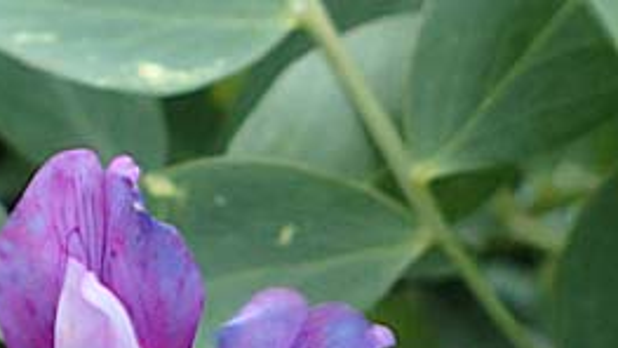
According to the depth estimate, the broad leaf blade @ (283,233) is 28.8 cm from the camera.
